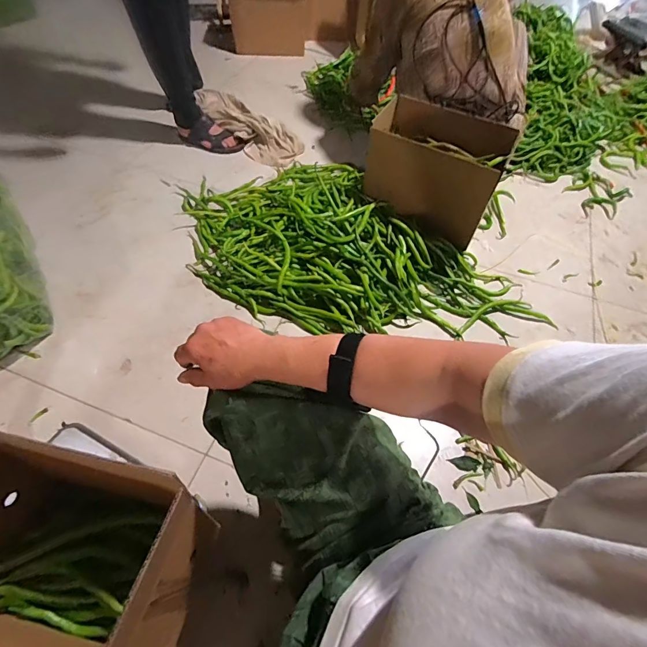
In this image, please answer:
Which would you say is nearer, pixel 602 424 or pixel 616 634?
pixel 616 634

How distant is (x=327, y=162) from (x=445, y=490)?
3.650ft

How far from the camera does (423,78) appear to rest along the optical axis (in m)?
1.060

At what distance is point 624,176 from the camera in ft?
4.591

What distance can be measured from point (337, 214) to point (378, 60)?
55.7 cm

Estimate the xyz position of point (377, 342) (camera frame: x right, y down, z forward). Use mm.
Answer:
(52, 18, 369)

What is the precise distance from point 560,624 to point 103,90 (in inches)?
83.52

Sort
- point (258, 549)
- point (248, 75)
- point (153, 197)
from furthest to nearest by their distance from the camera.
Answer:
1. point (248, 75)
2. point (153, 197)
3. point (258, 549)

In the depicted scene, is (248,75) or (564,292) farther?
(248,75)

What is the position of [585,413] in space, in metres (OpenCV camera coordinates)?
(0.141, 0.048, 0.207)

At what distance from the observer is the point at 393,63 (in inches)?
46.62

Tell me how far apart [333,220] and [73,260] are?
0.759m

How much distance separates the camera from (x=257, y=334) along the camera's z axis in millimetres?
428

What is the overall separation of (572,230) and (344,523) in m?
1.244

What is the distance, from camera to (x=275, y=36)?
1839mm

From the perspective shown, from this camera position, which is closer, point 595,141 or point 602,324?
point 602,324

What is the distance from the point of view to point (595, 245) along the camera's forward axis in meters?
1.219

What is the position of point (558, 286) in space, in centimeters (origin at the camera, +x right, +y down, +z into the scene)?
(67.5, -10.5, 110.7)

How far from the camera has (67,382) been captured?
912 millimetres

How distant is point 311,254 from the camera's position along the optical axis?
1.037m

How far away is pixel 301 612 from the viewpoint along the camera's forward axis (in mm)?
385

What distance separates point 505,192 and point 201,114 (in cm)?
111.7

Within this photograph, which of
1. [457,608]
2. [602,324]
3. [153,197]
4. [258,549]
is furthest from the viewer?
[153,197]
